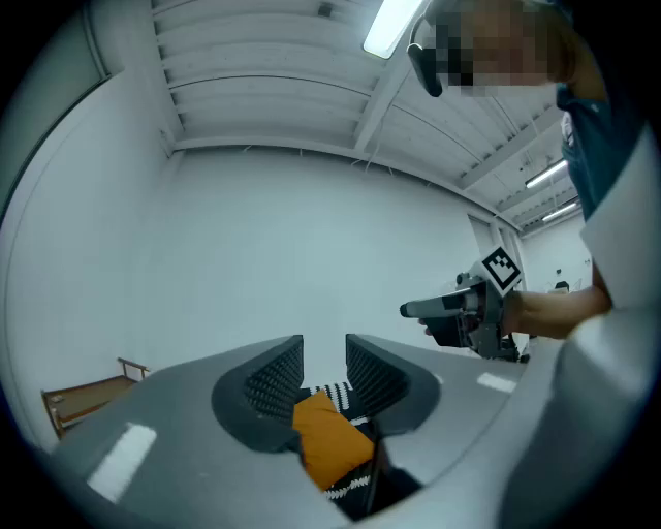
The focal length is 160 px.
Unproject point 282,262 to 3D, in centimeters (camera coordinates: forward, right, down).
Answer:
(112.3, -33.3, -0.4)

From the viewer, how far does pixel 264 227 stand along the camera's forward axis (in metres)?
1.160

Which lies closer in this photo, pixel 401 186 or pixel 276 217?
pixel 276 217

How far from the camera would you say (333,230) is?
131.1 centimetres

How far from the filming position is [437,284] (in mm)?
1480

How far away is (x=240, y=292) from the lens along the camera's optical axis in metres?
0.986

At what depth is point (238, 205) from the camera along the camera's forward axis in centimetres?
115.1

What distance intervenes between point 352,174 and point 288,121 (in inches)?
34.15

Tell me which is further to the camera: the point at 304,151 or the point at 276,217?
the point at 304,151

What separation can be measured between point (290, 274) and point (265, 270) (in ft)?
0.595

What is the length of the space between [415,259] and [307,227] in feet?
3.689

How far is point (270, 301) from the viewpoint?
1.026 m

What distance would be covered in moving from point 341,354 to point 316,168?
5.644 ft

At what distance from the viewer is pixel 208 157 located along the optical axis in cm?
119.6

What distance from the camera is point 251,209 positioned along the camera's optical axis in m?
1.172

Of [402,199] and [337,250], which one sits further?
[402,199]

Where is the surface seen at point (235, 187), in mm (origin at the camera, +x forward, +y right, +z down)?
(1188, -812, -674)
